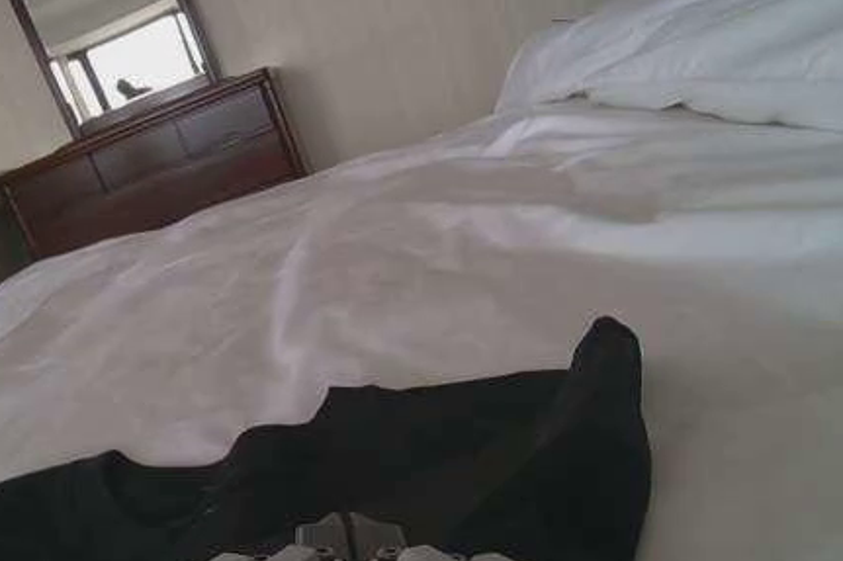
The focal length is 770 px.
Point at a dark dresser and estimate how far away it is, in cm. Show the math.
Position in the image: (220, 145)
Edge pixels: (16, 216), (285, 121)
Apparent size = sqrt((285 - 16)**2 + (216 - 121)**2) = 285 px
Actual size ~ 112.7 cm
Distance from the camera = focal length * actual size / apparent size = 770 * 112.7 / 285 = 304.5 cm
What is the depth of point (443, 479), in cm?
34.3
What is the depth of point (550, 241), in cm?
57.3
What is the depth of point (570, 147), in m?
0.842
